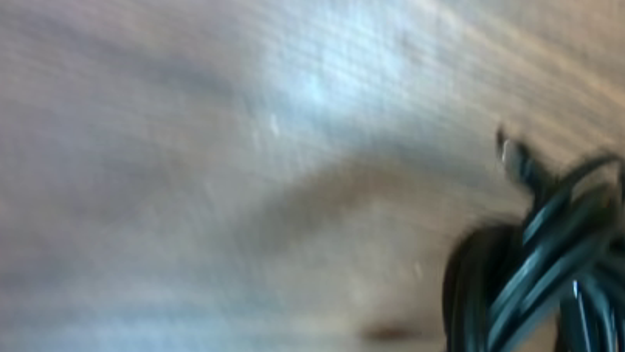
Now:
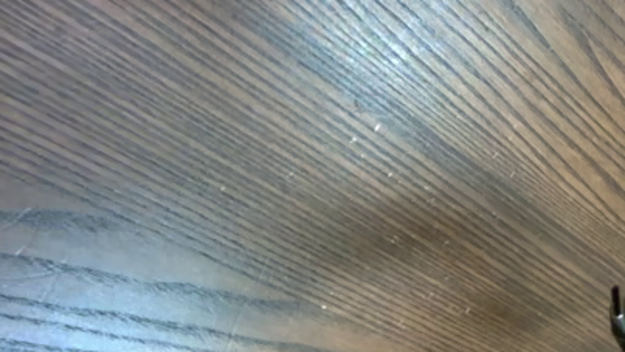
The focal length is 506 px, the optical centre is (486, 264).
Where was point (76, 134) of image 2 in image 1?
[12, 201]
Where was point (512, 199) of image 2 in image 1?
[426, 159]
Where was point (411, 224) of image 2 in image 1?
[337, 205]
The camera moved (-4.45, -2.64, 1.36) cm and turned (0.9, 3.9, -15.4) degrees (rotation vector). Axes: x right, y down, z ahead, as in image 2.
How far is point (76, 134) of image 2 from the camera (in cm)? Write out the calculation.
In image 1: (12, 201)
Lens distortion: too large to triangulate
Depth by eye ≈ 16.2 cm
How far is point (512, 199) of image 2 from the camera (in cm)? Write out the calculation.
In image 1: (426, 159)
Lens distortion: small
Corrected for the turn = (426, 159) rotated by (-0.9, -3.9, 15.4) degrees = (421, 149)
Parallax in x = 421 - 512 = -91 px
Pixels from centre = 421 - 486 = -65 px
Depth = (focal length · move right - pixels from centre · move ahead) / parallax = (506 · (-4.45) - (-65) · 1.36) / (-91) = (-2251.7 - (-88.4)) / (-91) = -2163.3 / (-91) = 23.8 cm
